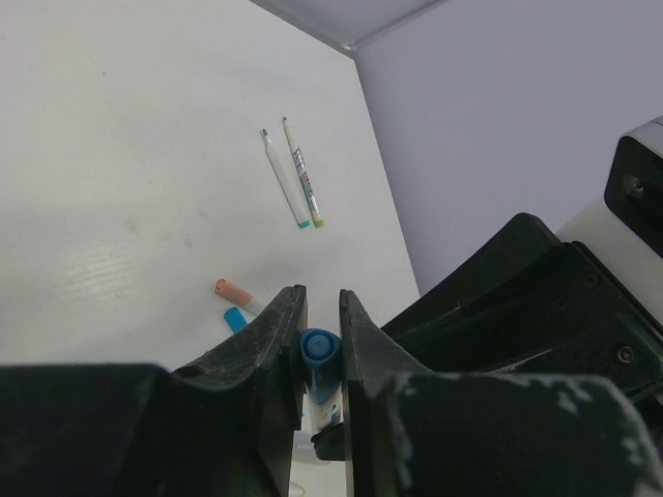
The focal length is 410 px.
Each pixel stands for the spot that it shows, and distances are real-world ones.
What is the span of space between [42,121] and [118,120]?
0.051 metres

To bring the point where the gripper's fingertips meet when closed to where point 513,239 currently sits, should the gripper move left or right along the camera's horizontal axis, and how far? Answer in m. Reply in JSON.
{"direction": "right", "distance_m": 0.078}

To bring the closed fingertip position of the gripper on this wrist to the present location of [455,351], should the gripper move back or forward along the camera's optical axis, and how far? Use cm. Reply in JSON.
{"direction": "forward", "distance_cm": 3.2}

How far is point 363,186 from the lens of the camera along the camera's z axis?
62.0 cm

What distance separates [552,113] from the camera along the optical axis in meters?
0.626

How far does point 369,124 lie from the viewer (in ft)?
2.305

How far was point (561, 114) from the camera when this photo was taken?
620 millimetres

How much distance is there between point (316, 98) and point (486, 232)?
1.216ft

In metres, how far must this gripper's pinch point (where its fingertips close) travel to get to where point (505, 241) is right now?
0.081

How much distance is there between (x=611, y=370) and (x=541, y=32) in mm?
652

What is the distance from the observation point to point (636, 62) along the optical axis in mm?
566

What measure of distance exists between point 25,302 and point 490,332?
0.233 metres

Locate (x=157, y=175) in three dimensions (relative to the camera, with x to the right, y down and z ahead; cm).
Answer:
(-13.2, -5.7, 30.0)

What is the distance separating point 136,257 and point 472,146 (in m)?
0.589

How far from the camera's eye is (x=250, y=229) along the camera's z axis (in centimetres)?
37.5

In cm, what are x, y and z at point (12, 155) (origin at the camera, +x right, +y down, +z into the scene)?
(-17.8, -5.3, 22.0)

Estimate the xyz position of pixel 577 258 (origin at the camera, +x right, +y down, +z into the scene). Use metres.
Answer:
(0.096, 0.002, 0.160)

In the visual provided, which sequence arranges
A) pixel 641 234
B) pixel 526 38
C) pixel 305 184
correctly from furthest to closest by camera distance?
pixel 526 38
pixel 305 184
pixel 641 234

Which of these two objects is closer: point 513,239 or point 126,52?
point 513,239

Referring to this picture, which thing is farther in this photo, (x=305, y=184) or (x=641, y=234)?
(x=305, y=184)

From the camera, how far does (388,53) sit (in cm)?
73.5

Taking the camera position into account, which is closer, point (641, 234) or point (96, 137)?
point (641, 234)

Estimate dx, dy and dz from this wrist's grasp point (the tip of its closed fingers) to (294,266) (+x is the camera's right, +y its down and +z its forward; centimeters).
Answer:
(-3.8, -0.1, 27.4)

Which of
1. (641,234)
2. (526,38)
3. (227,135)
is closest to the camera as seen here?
(641,234)

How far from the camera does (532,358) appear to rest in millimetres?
149

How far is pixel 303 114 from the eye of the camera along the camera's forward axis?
507 mm

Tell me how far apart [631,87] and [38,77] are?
70.0 cm
